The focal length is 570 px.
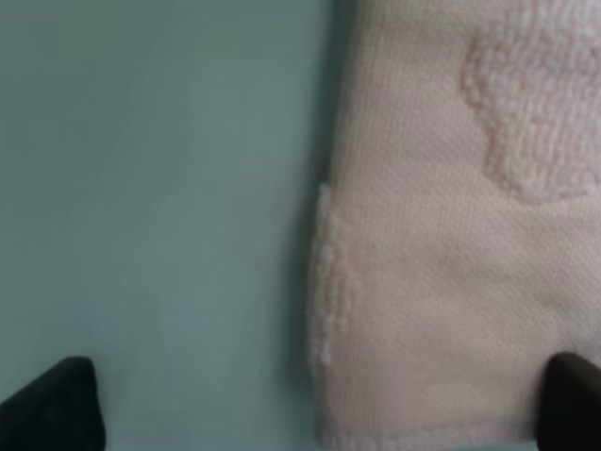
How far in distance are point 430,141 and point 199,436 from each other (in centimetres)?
7.7

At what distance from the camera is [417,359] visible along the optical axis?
10.6cm

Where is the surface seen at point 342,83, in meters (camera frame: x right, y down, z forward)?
(0.007, -0.023, 0.094)

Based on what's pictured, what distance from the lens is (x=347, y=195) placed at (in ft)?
0.321

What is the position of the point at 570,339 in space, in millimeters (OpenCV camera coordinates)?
(50, 21, 108)

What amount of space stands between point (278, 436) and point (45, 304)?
0.054 m

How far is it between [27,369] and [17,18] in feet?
0.220

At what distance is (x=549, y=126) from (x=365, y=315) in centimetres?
4.4

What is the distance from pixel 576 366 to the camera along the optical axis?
0.101 m

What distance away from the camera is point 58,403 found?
93mm

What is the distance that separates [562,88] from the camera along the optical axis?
9.2 centimetres

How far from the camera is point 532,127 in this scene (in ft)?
0.309

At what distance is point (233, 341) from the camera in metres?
0.113

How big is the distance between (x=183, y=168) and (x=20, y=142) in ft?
0.093

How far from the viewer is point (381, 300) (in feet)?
0.335

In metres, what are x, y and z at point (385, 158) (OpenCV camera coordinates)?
(0.014, -0.011, 0.096)

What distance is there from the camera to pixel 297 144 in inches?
3.94

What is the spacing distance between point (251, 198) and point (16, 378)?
0.203 ft
